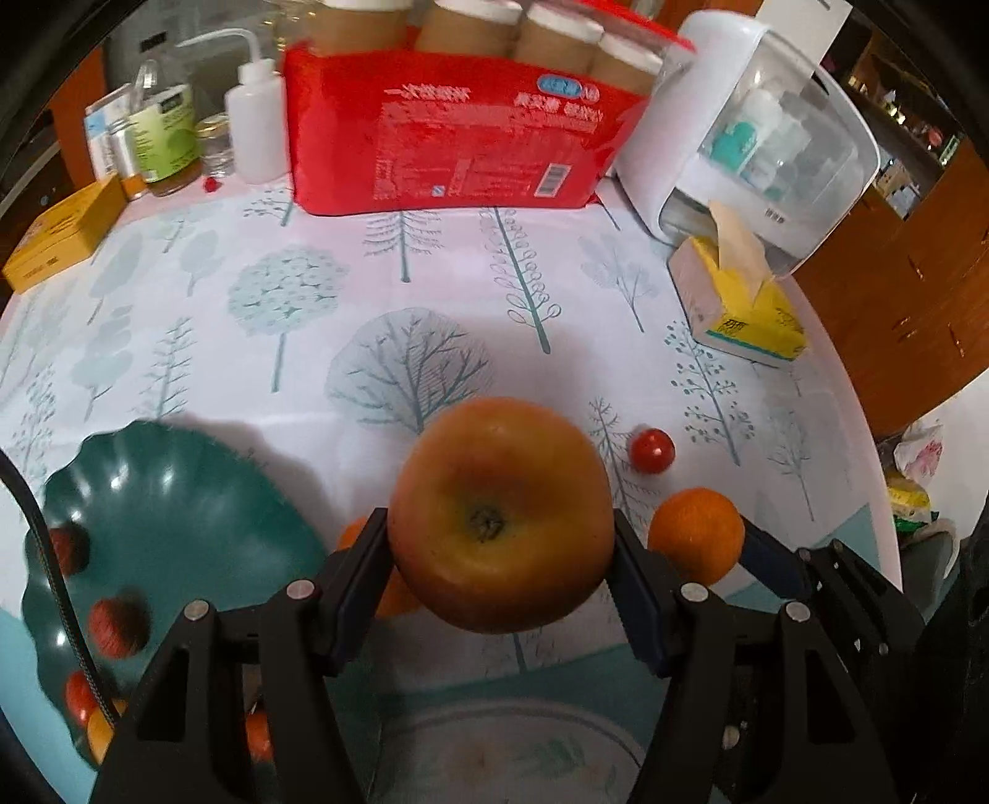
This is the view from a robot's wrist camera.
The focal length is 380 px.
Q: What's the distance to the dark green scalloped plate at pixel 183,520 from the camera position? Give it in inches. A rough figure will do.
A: 6
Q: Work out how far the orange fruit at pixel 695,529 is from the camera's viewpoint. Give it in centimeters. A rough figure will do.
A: 12
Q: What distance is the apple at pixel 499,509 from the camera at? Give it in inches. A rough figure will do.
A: 4
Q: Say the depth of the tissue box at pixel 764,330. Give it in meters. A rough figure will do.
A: 0.26
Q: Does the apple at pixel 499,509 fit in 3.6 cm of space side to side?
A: no
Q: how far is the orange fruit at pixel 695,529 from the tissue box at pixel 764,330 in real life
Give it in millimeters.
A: 250
